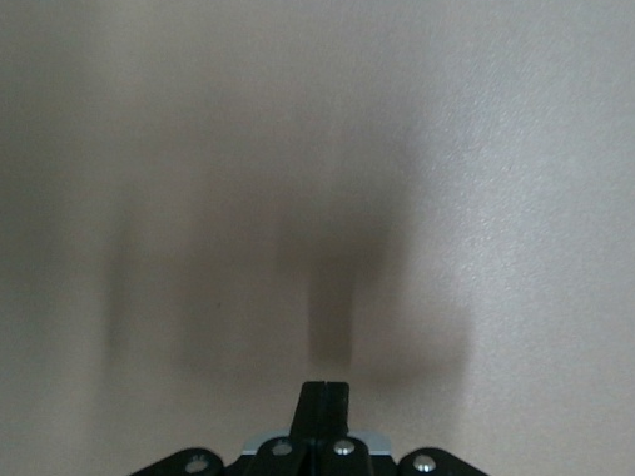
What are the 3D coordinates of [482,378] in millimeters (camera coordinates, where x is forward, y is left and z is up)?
(155, -54, -46)

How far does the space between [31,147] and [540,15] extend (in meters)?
0.167

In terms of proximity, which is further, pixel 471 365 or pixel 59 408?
pixel 59 408

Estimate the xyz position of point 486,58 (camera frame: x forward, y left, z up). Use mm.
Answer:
(143, -51, 55)

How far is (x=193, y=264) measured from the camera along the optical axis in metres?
0.163

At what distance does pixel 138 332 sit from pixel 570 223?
0.477 feet

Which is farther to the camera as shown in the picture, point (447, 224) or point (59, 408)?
point (59, 408)

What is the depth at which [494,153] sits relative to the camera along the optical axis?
0.478 ft

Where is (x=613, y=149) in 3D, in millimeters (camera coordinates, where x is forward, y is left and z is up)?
(141, -90, 27)

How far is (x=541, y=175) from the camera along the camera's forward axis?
145 millimetres

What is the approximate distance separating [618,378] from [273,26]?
15.6 centimetres

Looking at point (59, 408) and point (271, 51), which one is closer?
point (271, 51)

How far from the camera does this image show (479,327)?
0.153 metres

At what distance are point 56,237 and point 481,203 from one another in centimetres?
14.0

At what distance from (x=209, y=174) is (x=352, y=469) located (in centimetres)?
9.7

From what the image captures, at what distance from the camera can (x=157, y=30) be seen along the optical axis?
0.508ft

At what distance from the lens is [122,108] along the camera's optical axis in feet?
0.524

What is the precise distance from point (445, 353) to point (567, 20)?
10.9cm

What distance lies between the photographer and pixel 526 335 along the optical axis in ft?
0.496

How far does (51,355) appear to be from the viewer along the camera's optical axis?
0.572 ft

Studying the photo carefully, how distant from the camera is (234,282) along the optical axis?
16.2 centimetres
